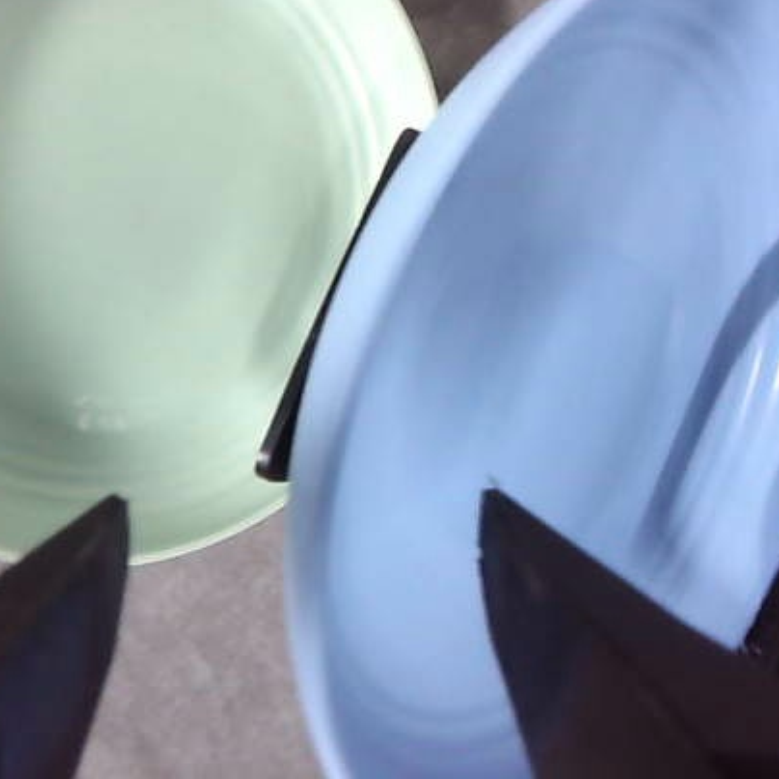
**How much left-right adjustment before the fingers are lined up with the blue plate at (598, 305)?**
Right: 7.0 cm.

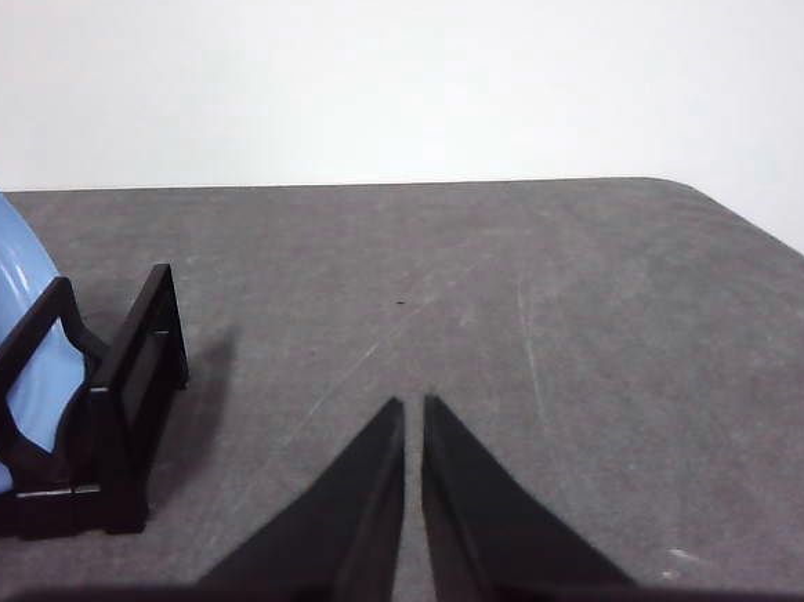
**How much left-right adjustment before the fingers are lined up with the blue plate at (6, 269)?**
Left: 23.7 cm.

